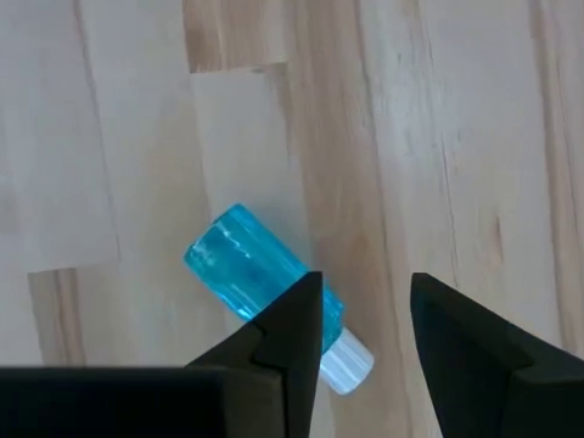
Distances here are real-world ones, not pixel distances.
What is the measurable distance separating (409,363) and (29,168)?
0.641ft

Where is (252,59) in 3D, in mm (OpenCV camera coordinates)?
(-17, -71, 179)

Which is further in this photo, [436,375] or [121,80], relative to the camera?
[121,80]

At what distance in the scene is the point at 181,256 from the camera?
7.33 inches

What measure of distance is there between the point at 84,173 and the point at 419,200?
152mm

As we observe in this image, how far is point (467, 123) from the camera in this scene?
173mm

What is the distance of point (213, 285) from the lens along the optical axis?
168 millimetres

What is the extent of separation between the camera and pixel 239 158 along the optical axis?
182mm

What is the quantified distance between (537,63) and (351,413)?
7.18 inches

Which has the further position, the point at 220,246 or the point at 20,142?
the point at 20,142

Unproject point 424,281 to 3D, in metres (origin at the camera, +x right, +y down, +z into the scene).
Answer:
(0.032, 0.015, 0.094)

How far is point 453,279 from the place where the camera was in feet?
0.579

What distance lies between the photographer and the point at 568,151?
0.555ft

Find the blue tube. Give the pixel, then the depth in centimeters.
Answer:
(259, 284), 16.3 centimeters

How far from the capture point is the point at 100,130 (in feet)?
0.611

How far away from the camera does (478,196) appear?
0.174 m

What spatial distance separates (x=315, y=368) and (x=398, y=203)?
4.15 inches

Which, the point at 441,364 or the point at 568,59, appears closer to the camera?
the point at 441,364
